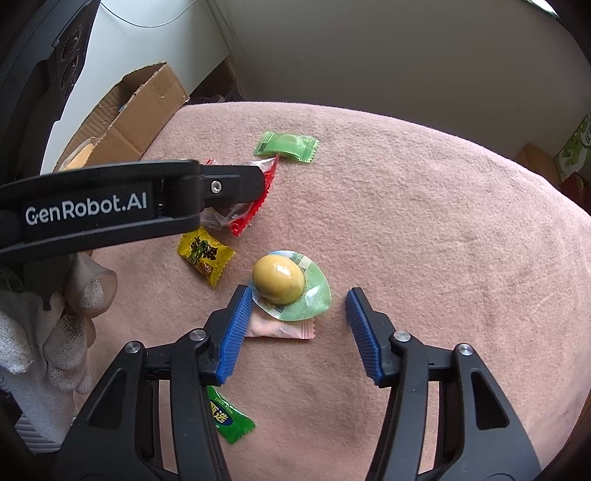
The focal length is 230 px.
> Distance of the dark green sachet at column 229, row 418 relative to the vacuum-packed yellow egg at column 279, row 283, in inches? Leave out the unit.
4
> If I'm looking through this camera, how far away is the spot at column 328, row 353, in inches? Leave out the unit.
5
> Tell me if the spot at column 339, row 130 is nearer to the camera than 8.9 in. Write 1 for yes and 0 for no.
1
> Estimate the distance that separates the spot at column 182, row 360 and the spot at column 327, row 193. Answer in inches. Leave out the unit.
5
